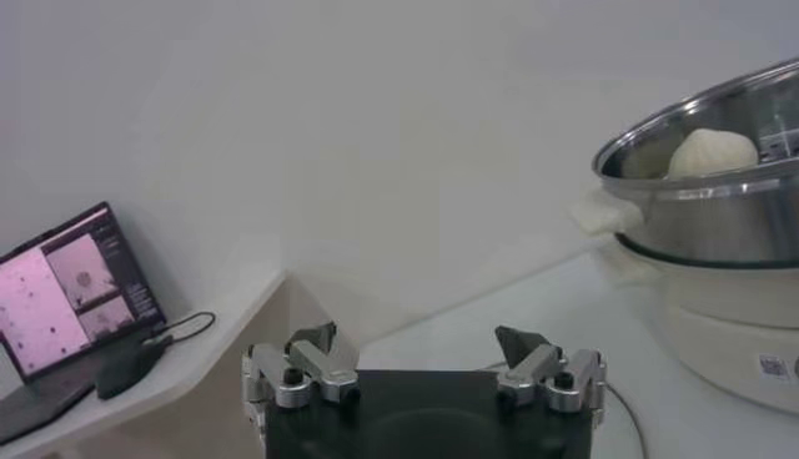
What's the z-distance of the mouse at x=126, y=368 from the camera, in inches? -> 21.0 inches
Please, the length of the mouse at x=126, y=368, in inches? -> 4.7 inches
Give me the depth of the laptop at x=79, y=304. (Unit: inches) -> 31.9 inches
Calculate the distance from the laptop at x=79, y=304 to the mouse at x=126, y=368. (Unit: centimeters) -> 39.3 centimeters
